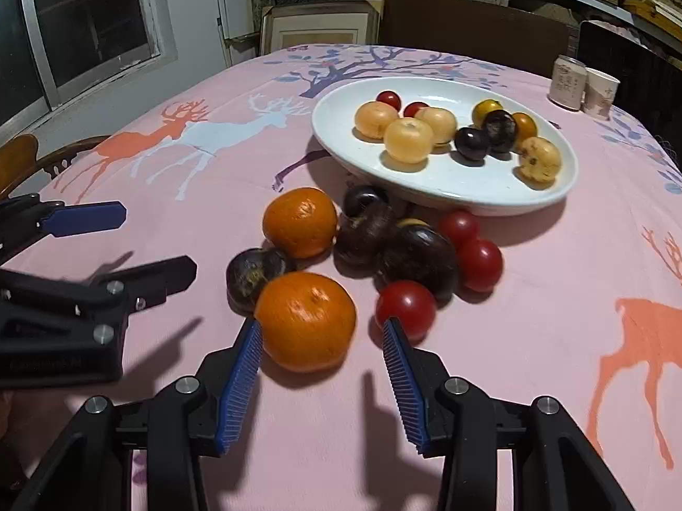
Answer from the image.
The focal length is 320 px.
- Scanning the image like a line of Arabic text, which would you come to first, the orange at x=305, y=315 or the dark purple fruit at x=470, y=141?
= the dark purple fruit
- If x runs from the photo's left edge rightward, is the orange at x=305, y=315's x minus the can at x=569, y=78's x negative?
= yes
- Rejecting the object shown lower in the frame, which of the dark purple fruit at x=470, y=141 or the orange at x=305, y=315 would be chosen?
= the dark purple fruit
